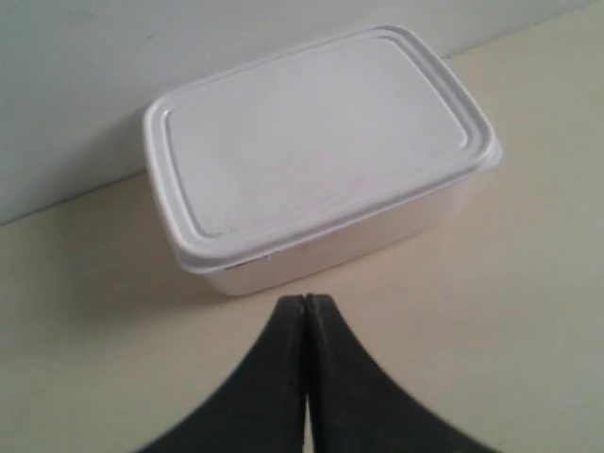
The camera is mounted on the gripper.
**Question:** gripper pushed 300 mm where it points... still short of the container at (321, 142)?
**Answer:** No

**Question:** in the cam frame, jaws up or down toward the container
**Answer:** Aiming the end effector at the container requires, in the camera image, a move up.

